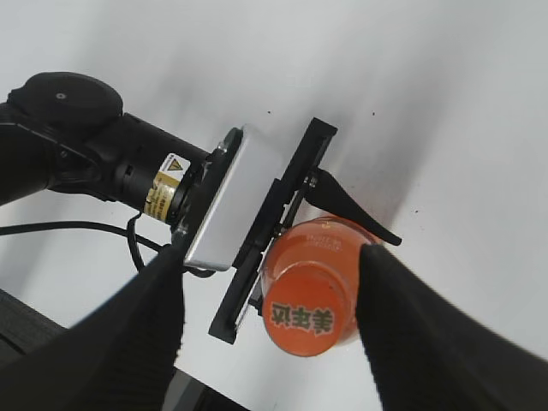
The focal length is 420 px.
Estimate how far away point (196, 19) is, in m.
0.416
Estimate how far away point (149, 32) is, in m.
0.430
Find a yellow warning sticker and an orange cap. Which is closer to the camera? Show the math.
Yellow warning sticker: pixel (169, 175), depth ≈ 25.7 cm
Orange cap: pixel (305, 316), depth ≈ 14.4 cm
Compare the depths: 14.4 < 25.7
Closer to the camera: orange cap
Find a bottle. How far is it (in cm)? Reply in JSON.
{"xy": [311, 265], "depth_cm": 15.7}
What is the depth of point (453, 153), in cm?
35.9
